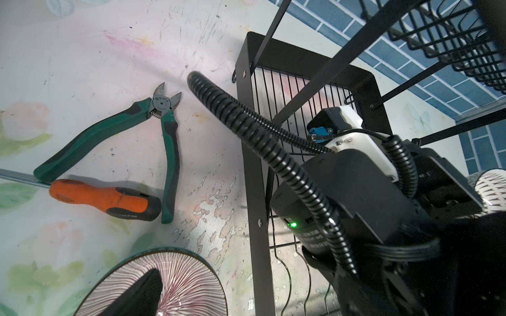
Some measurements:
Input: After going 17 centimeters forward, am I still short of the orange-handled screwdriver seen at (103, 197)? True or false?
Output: False.
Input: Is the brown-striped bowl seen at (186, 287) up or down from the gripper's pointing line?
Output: Shift down.
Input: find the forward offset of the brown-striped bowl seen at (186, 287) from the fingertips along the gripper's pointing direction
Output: Around 5.4 centimeters forward.
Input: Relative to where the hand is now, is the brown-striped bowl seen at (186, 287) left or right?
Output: Pretty sure it's left.
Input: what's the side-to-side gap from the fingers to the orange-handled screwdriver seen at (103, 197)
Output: I'd say 14.4 centimeters to the left.
